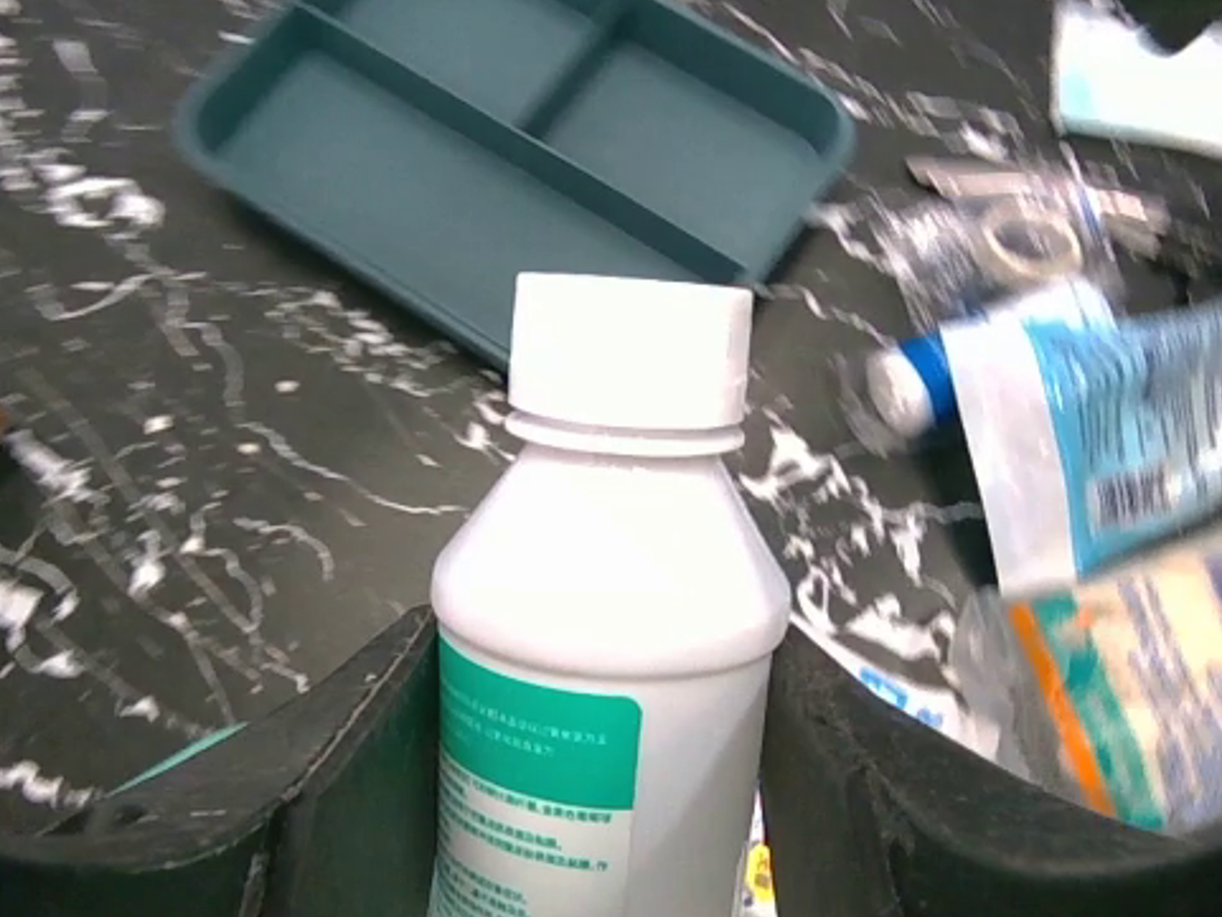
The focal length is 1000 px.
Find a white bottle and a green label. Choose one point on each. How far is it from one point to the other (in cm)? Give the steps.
White bottle: at (613, 595), depth ≈ 10.9 cm
Green label: at (534, 740), depth ≈ 11.1 cm
Offset across the image ≈ 1.9 cm
Depth offset = 11.1 − 10.9 = 0.2 cm
Distance = √(offset across the image² + depth offset²) = √(1.9² + 0.2²) = 1.9 cm
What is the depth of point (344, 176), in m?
0.387
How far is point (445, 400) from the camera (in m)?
0.364
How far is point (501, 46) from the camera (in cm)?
40.3
